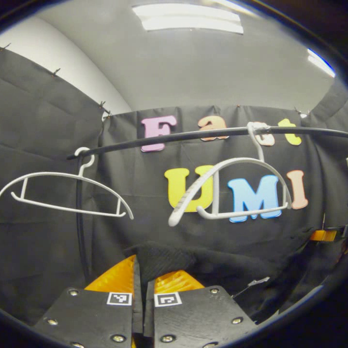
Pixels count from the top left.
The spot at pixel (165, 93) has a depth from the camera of 2357 mm.
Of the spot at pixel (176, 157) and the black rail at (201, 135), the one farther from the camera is the spot at pixel (176, 157).
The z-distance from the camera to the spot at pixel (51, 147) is 659 mm.
